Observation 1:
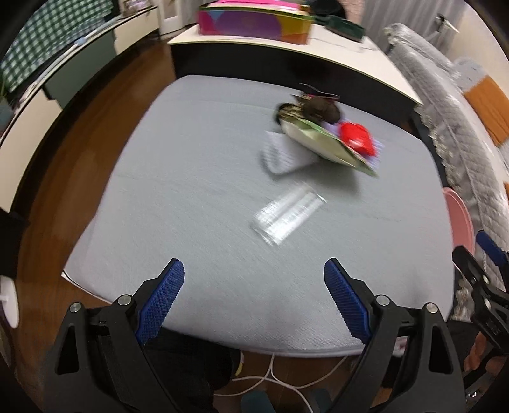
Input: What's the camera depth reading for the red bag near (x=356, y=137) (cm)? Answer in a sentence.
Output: The depth is 27.4 cm.
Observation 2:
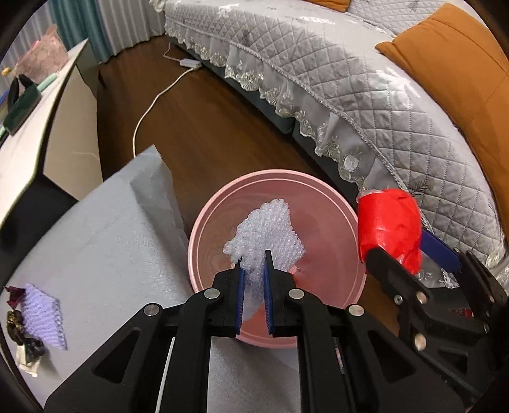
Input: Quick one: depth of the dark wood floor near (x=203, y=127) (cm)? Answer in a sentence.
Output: The camera is 65.8 cm from the dark wood floor near (x=203, y=127).
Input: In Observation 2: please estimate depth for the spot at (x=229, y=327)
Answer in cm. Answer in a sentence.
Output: It's 6.1 cm away.
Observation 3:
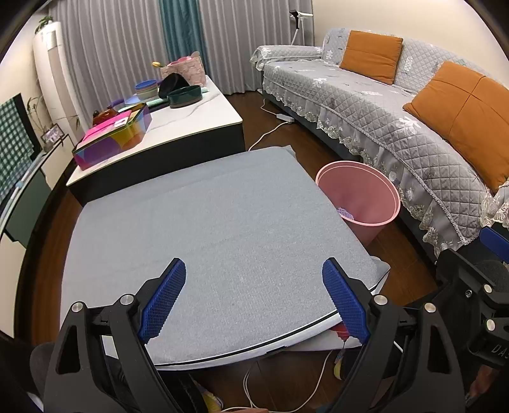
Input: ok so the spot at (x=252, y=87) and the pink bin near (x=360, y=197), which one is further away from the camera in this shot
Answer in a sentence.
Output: It's the spot at (x=252, y=87).
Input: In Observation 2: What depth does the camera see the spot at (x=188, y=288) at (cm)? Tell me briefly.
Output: 20.2 cm or so.
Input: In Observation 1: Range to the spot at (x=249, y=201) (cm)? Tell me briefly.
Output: 25.8 cm, roughly.
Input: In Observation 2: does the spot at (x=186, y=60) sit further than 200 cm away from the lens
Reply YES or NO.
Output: NO
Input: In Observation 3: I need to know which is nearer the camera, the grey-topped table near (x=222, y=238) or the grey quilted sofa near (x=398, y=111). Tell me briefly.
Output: Should be the grey-topped table.
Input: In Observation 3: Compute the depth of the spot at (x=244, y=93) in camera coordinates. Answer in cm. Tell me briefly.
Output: Roughly 202.1 cm.
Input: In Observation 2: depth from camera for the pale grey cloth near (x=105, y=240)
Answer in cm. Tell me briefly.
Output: 19.4 cm, roughly.
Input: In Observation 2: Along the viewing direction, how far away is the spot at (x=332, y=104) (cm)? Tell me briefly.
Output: About 34.0 cm.
